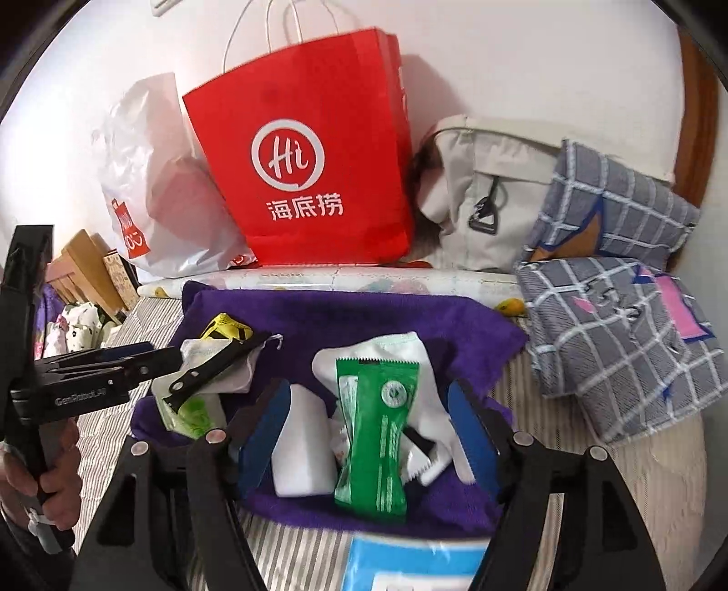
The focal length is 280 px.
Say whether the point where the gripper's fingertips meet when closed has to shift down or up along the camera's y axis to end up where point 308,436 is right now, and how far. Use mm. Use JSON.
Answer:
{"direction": "down", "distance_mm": 49}

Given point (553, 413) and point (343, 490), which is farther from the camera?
point (553, 413)

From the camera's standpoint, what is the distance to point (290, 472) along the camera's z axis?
0.155m

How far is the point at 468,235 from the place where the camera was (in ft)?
0.945

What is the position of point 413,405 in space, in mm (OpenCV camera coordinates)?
(29, 65, 179)

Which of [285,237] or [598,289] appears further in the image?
[285,237]

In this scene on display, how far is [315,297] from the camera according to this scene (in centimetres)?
28.7

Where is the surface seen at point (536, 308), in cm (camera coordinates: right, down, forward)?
(14.6, 0.0, 21.6)

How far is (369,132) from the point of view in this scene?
0.227 metres

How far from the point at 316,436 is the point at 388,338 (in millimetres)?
88

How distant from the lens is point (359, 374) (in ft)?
0.598

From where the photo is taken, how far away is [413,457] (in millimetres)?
167

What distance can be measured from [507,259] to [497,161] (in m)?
0.107

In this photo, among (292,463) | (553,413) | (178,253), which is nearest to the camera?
(292,463)

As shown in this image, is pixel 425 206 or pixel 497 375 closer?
pixel 497 375

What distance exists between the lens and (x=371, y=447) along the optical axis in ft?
0.554

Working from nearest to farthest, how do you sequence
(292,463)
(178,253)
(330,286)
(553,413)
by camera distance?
(292,463)
(553,413)
(330,286)
(178,253)

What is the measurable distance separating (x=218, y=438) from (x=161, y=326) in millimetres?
400

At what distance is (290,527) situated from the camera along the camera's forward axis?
0.560ft

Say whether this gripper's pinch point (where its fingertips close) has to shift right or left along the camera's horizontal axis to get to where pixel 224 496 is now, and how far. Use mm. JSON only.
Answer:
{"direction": "left", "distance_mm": 35}

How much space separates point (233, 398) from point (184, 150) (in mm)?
334

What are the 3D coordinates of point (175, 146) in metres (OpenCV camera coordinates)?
(-0.260, -0.218, 0.261)

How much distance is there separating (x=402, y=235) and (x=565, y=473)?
294 mm

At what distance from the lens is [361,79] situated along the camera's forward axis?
0.613 ft

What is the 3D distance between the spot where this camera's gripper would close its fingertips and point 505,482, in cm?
8.0

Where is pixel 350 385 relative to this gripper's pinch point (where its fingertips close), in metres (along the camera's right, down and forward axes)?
(-0.014, 0.015, 0.054)

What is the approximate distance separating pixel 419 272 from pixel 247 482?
25.1 cm
